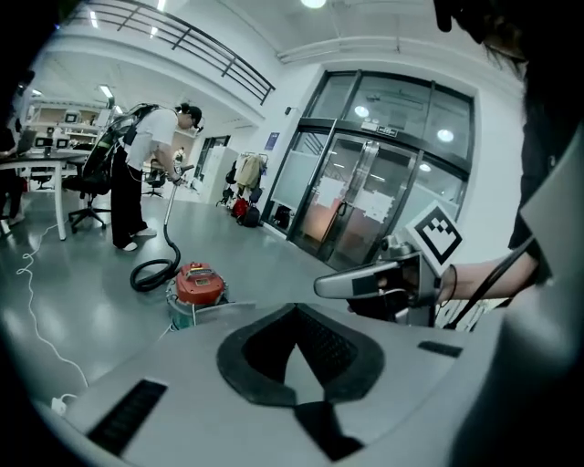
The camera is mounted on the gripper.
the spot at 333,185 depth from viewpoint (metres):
2.5
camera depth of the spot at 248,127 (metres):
3.4
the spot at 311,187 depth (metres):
2.8
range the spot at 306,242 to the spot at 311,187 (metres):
1.1
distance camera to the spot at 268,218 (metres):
3.5
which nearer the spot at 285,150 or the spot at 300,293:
spot at 300,293
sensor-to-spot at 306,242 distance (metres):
2.9
